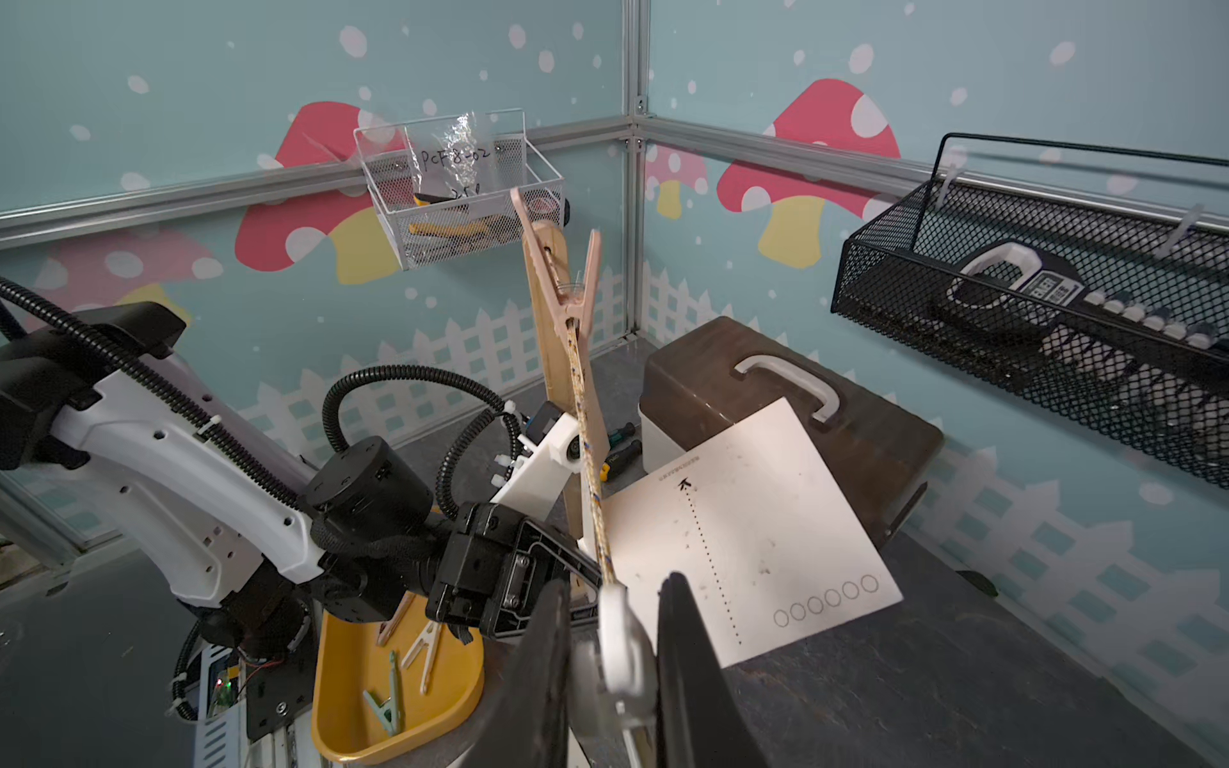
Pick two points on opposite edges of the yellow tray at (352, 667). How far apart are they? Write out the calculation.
Physical size ≈ 17.7 cm
Opposite edges: (316, 678), (483, 682)
Size in pixels = √((483 − 316)² + (682 − 678)²) = 167 px
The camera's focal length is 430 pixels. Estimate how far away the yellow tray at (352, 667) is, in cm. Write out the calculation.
Distance from the camera = focal length × physical size / size in pixels = 430 × 17.7 / 167 = 45.6 cm
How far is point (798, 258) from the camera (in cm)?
66.0
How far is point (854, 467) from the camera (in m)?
0.431
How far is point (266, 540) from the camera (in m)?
0.311
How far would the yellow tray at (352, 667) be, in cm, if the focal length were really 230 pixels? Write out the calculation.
Distance from the camera = focal length × physical size / size in pixels = 230 × 17.7 / 167 = 24.4 cm
